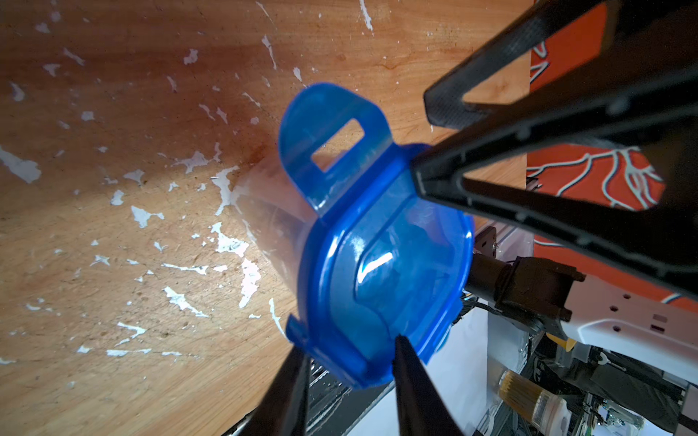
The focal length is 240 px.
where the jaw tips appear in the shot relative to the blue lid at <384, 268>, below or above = Below.
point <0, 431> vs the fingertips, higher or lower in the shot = Lower.
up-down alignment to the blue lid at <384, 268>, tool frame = Up 1.1 inches.
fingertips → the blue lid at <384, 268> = 1.3 inches.
